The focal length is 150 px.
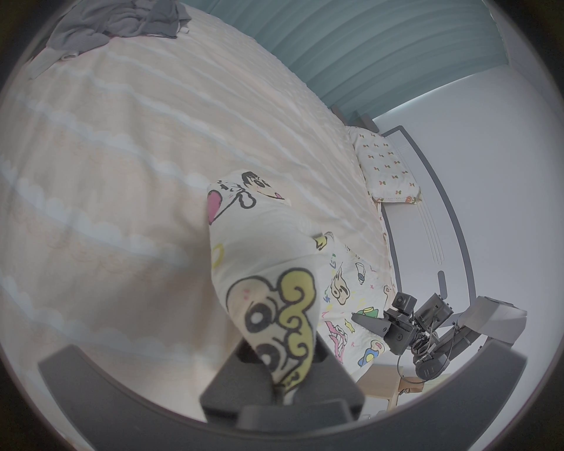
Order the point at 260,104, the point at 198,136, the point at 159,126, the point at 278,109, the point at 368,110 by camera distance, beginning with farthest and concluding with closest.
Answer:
1. the point at 368,110
2. the point at 278,109
3. the point at 260,104
4. the point at 198,136
5. the point at 159,126

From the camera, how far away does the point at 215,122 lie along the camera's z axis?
17.3 cm

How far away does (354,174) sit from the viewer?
63.1cm

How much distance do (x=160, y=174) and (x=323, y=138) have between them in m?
0.522

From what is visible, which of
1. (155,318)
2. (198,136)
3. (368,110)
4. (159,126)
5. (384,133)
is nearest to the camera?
(155,318)

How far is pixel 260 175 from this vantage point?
20.1 cm

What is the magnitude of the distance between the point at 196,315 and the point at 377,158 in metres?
1.126

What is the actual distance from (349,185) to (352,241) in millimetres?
255

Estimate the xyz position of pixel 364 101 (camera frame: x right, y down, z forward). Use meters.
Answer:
(0.809, -1.206, 1.095)

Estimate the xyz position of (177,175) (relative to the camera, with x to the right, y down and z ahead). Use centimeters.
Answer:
(-9.9, -4.7, 12.4)

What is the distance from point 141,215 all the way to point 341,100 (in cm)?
171.1

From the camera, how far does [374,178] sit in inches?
29.69

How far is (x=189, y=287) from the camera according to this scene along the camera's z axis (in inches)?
4.21

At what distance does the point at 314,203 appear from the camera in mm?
280

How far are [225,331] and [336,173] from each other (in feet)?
1.560

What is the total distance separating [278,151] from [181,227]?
206mm

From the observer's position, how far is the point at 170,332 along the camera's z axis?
0.084 meters

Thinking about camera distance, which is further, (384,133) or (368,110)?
(368,110)

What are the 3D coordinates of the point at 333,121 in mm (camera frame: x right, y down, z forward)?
(314, -629, 780)

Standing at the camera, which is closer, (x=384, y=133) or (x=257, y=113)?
(x=257, y=113)

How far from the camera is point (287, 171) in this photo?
0.250 metres

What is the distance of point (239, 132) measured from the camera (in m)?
0.199

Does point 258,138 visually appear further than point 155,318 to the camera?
Yes
